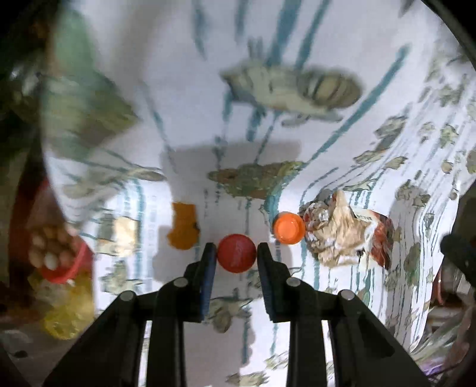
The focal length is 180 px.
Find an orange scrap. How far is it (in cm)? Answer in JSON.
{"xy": [183, 226], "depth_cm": 16.6}
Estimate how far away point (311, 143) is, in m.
0.087
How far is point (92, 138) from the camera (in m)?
0.061
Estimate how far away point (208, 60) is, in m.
0.044
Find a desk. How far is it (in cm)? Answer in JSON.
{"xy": [190, 59], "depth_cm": 4.3}
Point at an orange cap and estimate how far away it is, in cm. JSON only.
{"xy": [289, 227], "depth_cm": 15.9}
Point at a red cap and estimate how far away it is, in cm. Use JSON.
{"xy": [237, 253], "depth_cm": 11.9}
